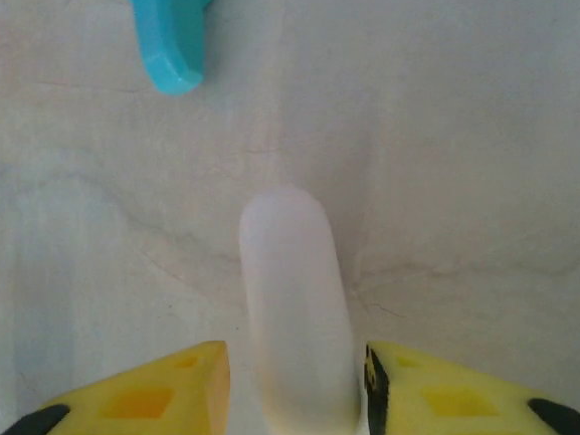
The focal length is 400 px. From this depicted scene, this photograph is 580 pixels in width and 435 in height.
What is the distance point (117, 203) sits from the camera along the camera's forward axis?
0.178 metres

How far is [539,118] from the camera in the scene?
91 millimetres

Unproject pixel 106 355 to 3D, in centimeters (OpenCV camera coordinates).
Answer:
(-8.3, 6.2, 17.7)

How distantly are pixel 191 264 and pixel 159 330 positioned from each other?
0.106 feet

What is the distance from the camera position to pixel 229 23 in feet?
0.480

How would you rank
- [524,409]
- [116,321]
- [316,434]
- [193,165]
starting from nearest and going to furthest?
[524,409] < [316,434] < [193,165] < [116,321]

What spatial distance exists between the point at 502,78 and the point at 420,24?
28mm

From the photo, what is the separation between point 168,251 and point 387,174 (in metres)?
0.093

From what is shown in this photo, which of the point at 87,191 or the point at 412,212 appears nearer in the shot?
the point at 412,212

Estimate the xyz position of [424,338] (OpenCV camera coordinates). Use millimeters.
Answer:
(35, 32, 103)

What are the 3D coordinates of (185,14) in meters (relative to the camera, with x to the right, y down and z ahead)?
(-0.036, -0.070, 0.135)

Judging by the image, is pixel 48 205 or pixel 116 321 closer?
pixel 116 321

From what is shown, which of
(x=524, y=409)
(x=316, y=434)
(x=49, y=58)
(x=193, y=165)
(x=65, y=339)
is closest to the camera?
(x=524, y=409)

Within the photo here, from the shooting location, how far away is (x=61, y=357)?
0.647ft

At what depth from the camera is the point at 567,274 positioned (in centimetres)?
8.7

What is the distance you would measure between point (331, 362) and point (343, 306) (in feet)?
0.043

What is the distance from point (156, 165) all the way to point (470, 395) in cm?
14.0

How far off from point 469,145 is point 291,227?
0.164 feet

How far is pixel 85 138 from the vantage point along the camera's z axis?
0.195 meters

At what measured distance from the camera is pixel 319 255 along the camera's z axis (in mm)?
96

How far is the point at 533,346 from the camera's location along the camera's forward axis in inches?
3.54

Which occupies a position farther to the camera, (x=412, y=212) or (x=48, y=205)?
(x=48, y=205)

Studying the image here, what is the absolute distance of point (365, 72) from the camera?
11.6cm
